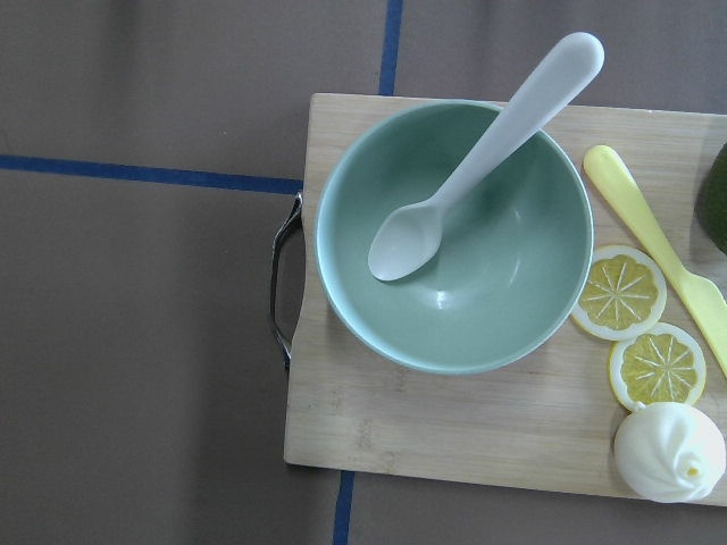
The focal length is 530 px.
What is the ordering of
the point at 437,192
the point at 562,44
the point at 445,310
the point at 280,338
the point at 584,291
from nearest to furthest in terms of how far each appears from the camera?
the point at 562,44 → the point at 437,192 → the point at 445,310 → the point at 584,291 → the point at 280,338

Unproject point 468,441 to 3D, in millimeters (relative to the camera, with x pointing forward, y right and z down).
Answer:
(330, 65, 107)

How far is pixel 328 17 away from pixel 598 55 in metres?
0.191

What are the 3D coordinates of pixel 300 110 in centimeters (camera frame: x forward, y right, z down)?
(35.1, -4.3, -10.7)

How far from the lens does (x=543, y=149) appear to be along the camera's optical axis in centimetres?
26.3

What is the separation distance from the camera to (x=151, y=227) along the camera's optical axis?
0.358 metres

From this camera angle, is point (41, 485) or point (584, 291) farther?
point (41, 485)

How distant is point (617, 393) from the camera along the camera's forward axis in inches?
12.78

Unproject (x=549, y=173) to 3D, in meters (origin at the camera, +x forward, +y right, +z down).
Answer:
(0.270, 0.095, -0.050)

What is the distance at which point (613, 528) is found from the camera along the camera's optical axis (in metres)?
0.336

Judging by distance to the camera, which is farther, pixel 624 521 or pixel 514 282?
pixel 624 521

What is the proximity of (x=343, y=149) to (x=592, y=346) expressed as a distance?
19.9 centimetres

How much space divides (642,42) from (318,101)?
8.27 inches

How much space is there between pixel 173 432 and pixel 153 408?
0.069 ft

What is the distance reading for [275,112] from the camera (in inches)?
13.86

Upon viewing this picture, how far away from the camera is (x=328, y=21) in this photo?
1.146 feet

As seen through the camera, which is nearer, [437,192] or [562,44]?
[562,44]

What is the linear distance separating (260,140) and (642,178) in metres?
0.245

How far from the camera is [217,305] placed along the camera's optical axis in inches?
13.99

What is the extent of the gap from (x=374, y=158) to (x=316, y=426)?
0.566 ft

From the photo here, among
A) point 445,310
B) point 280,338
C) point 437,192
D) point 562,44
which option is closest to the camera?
point 562,44

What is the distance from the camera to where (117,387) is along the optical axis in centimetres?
36.0

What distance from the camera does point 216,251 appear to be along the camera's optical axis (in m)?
0.355
